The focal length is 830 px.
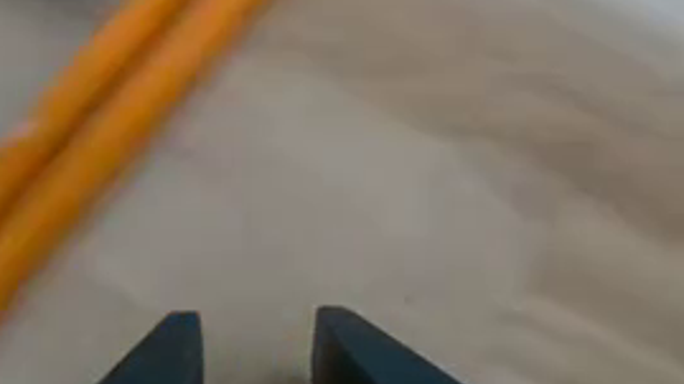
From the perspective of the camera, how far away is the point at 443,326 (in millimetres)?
126

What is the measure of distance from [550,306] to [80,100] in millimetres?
76

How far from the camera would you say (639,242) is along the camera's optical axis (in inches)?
5.38

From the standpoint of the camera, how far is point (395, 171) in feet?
0.43

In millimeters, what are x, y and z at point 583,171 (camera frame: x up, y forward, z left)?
(3, 138, -36)

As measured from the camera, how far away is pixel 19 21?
0.417 feet

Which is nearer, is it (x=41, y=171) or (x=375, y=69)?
(x=41, y=171)

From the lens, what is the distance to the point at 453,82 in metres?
0.14

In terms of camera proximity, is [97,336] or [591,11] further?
[591,11]

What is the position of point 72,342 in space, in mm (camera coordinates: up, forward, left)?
(-22, 114, 39)

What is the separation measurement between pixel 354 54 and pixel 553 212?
3.9cm

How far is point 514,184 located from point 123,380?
7.6 cm

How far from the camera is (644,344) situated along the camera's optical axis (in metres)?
0.13

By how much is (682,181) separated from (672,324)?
0.075ft

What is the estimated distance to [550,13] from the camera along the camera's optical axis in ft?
0.48

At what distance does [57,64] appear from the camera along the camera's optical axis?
0.414 feet

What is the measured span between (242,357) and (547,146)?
0.06 m

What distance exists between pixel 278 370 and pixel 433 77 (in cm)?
5.3

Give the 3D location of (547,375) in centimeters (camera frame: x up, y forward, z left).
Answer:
(-2.6, 12.7, -2.9)

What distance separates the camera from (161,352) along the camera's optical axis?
0.289 feet
